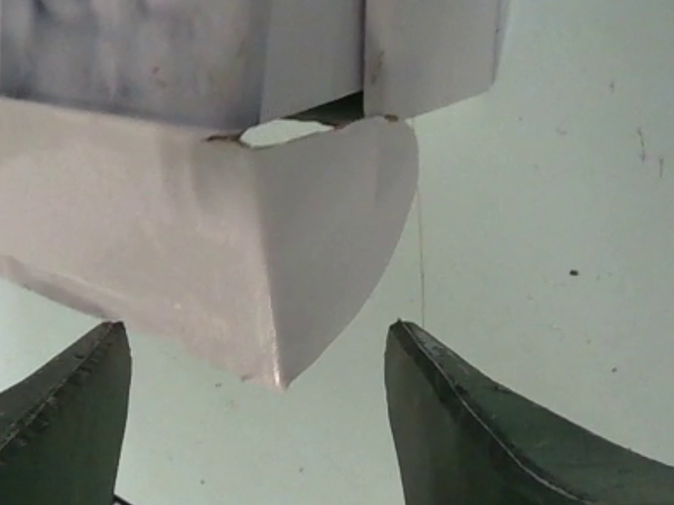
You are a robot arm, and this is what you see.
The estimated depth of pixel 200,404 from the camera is 351 millimetres.
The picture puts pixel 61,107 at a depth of 170 millimetres.
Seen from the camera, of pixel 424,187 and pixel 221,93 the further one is pixel 424,187.
